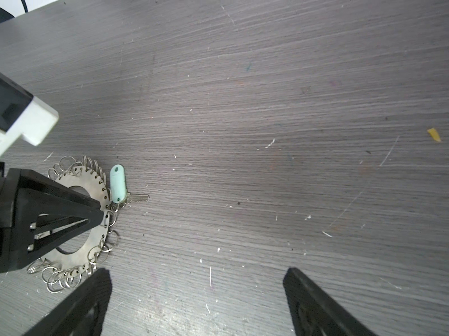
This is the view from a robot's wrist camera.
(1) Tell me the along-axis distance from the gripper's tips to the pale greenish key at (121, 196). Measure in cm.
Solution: 13.6
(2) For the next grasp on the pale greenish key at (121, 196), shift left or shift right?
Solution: left
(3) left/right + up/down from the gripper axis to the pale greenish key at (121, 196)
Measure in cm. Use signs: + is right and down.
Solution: -9.4, 4.7
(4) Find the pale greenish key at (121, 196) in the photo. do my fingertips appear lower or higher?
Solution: lower
